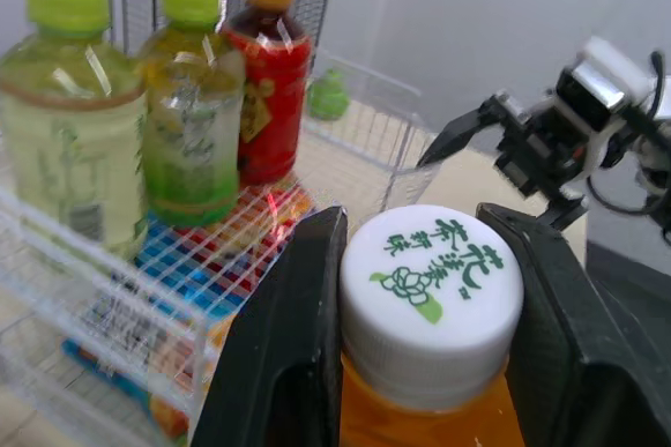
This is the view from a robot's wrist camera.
**Quick one: the white cap @ (432, 285) wider than 5 cm? Reply YES or NO.**
NO

**In the photo, does the red bottle lie right or left of the white cap @ (432, 285)?**
left

**If the robot picked up the red bottle and set it down at the white cap @ (432, 285), would the object move farther from the camera or closer to the camera?**
closer

**If you start at the red bottle and move toward the white cap @ (432, 285) in the picture, do you go down or up?**
down

